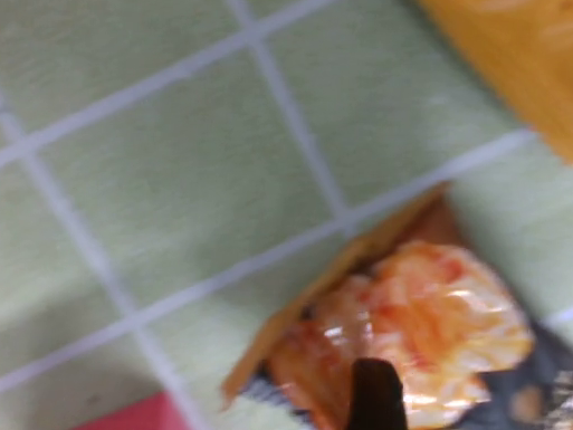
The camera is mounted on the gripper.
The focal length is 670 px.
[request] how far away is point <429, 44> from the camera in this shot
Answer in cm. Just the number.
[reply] 13.5
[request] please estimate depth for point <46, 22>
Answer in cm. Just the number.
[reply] 12.9
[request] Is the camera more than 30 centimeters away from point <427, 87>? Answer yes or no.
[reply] No.
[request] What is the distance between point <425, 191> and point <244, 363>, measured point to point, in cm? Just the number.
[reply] 5.2
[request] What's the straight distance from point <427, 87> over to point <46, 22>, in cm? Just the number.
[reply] 7.4
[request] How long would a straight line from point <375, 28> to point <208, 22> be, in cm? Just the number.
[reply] 3.3
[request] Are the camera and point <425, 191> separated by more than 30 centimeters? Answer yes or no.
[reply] No.
